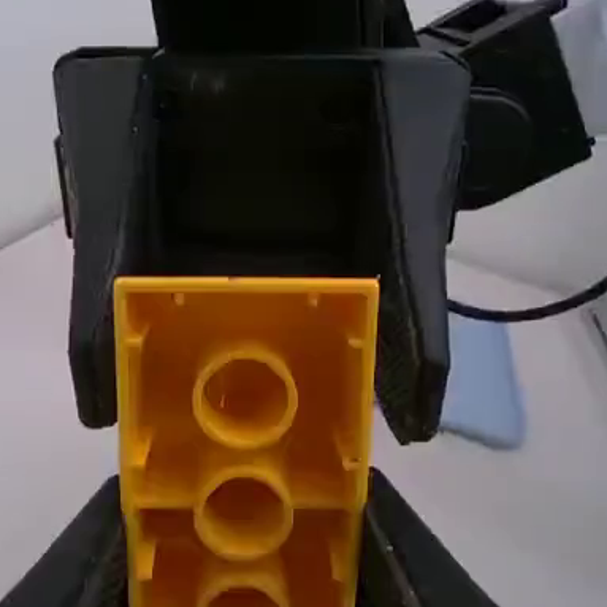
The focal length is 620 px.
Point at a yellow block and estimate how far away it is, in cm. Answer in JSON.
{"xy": [248, 373], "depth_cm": 8.4}
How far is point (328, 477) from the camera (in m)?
0.084
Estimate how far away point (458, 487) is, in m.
0.483
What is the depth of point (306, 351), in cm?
8.1
